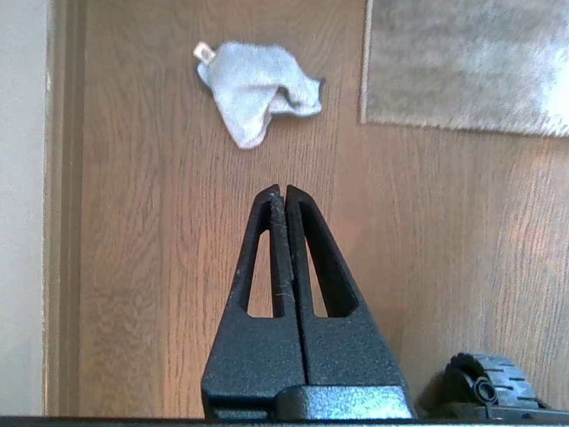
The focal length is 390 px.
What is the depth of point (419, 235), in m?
0.579
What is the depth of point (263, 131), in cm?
55.1
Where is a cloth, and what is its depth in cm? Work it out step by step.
Pixel: (256, 89)
Endpoints: (214, 101), (294, 58)
Span in the image = √((294 − 214)² + (101 − 58)²) = 91 px
Physical span ≈ 12.0 cm
Depth = focal length × physical span / span in the image = 390 × 12.0 / 91 = 51.4 cm
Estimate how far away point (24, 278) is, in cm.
46.6
